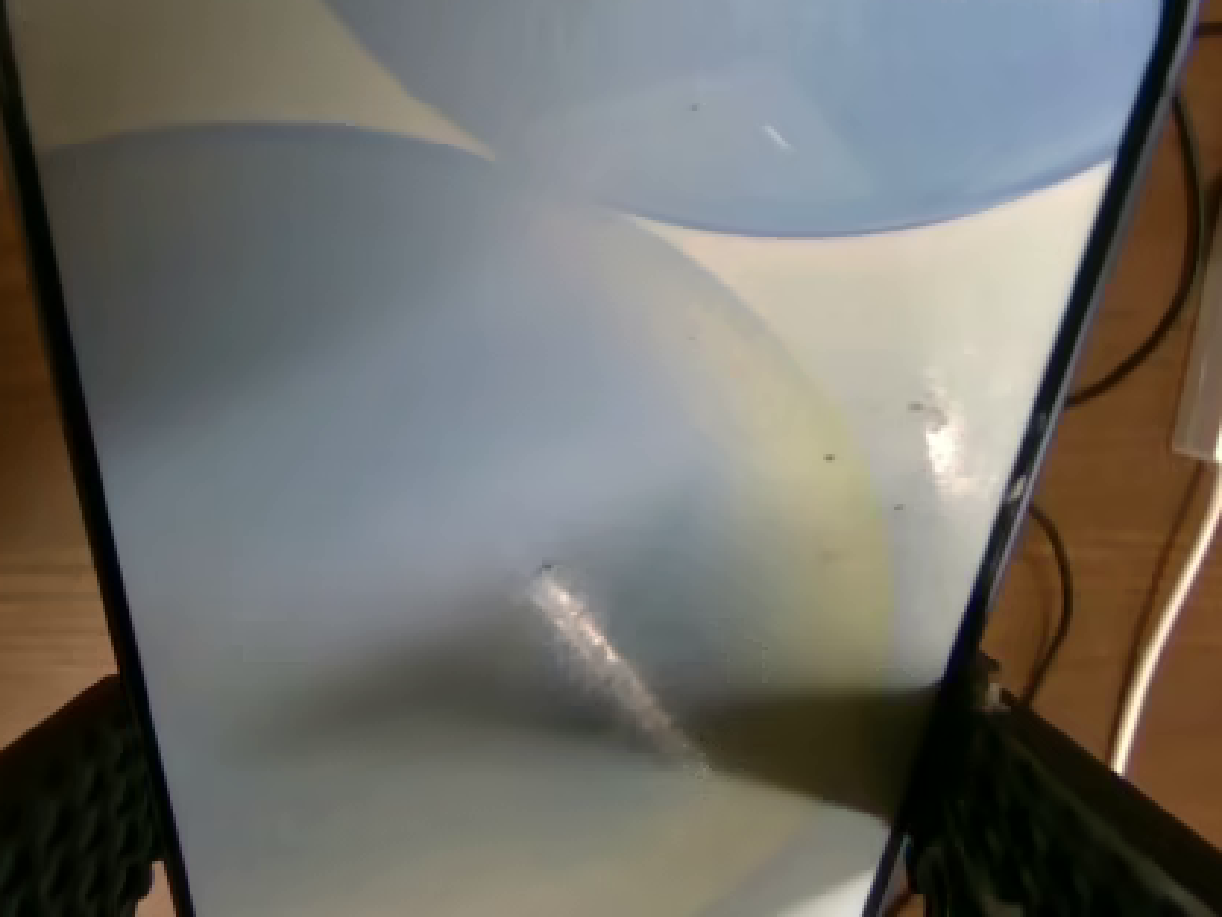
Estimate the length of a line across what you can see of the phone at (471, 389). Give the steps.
Physical size: about 7.5 cm
Endpoints: (60, 389), (1062, 389)
Size in the image = 1062 - 60 = 1002 px
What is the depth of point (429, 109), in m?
0.06
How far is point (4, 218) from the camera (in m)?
0.28
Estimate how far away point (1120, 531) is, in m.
0.52
